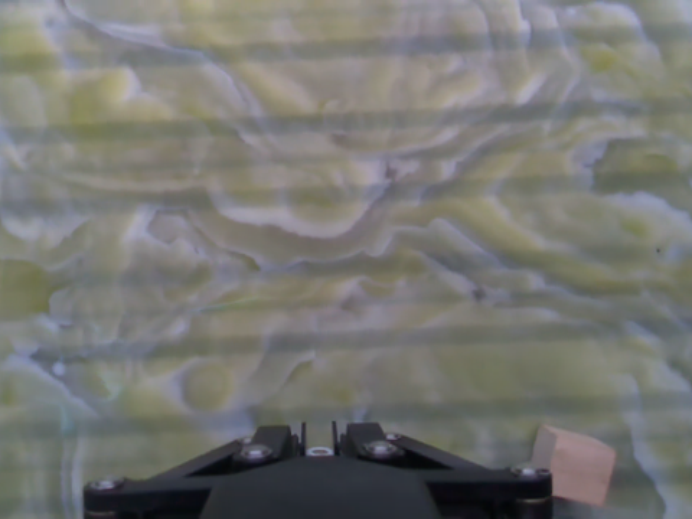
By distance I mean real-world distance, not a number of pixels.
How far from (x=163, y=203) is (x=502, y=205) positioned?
18.2 cm

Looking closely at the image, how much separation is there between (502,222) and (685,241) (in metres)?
0.097

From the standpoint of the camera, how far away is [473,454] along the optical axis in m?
0.351

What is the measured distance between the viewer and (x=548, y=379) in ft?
1.155

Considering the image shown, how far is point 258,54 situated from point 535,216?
0.173 metres

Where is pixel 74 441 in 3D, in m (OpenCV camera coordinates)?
(-0.145, 0.097, 0.345)

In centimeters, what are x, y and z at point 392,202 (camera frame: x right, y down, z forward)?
(2.5, -3.1, 35.1)

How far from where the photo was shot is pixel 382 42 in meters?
0.353

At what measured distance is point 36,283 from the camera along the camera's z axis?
346 mm

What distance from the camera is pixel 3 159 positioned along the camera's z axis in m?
0.347

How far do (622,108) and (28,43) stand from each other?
12.67 inches

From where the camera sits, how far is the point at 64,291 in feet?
1.135

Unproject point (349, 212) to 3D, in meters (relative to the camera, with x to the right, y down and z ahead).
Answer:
(0.002, -0.025, 0.351)

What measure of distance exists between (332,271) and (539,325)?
115 millimetres

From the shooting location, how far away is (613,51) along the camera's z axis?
35.5 cm

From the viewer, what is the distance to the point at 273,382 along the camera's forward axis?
1.144 ft

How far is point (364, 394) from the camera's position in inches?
13.79

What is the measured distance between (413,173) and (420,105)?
0.037 m
